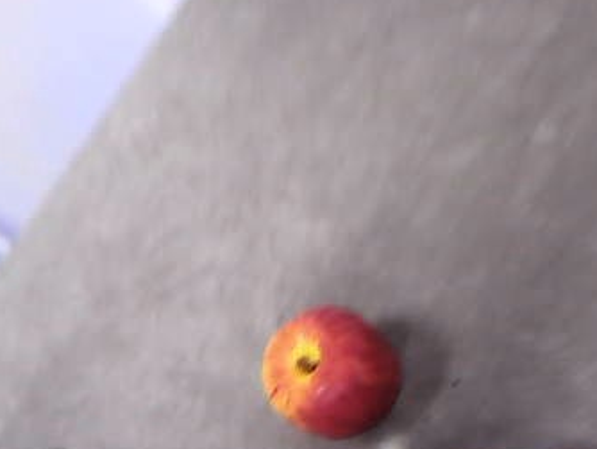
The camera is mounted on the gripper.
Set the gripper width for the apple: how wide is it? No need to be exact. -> 7 centimeters
